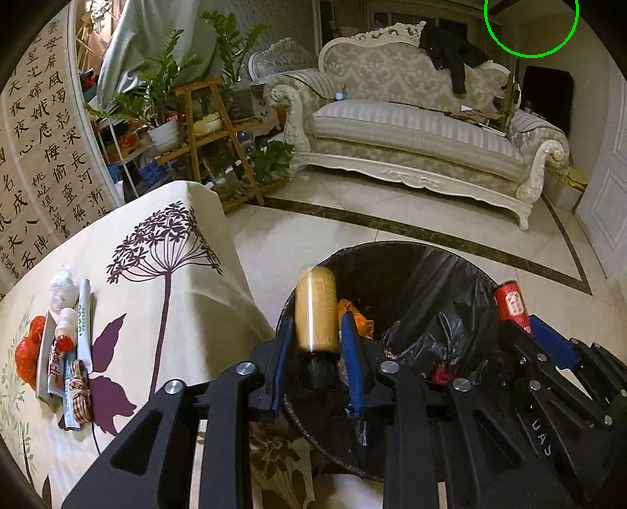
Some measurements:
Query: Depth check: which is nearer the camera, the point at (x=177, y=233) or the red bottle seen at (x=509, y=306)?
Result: The red bottle seen at (x=509, y=306).
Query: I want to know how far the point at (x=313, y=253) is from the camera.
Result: Around 1072 millimeters.
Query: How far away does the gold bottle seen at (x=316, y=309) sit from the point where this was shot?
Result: Around 112 millimeters.
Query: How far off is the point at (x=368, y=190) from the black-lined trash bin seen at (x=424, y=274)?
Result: Around 1211 millimeters.
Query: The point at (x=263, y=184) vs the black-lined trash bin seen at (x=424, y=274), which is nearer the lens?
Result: The black-lined trash bin seen at (x=424, y=274).
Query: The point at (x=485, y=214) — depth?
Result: Around 1226 millimeters.
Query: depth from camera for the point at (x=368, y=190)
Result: Around 1404 millimeters.
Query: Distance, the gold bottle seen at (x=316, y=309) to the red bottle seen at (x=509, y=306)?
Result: Around 137 millimeters.
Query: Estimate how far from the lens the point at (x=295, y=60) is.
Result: Around 2439 millimeters.
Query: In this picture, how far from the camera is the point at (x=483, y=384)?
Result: Around 209 millimeters.
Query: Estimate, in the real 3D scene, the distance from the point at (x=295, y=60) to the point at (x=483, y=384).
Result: Around 3726 millimeters.
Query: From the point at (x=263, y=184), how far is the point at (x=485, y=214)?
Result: Around 1380 millimeters.
